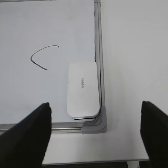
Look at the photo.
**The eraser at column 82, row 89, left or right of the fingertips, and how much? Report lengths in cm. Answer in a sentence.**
Lining my fingers up with the eraser at column 82, row 89 takes a sideways move of 2.2 cm left.

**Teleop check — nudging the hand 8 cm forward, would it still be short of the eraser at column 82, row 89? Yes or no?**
yes

